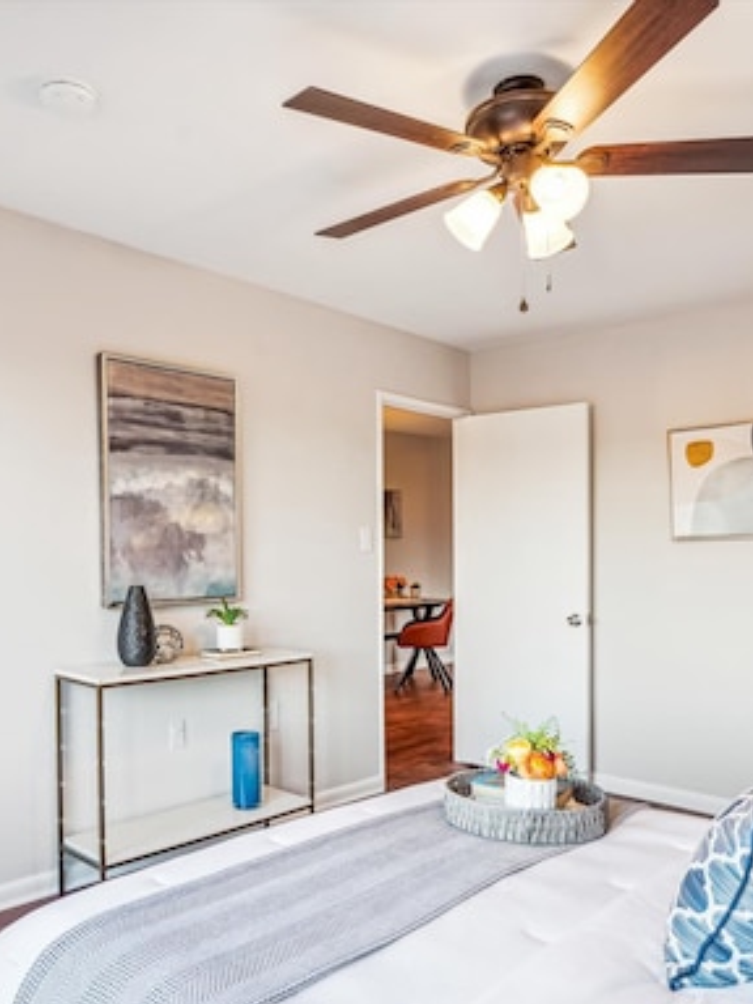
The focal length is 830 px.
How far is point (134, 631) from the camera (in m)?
2.971
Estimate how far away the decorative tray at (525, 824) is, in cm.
184.4
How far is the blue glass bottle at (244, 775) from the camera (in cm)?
326.0
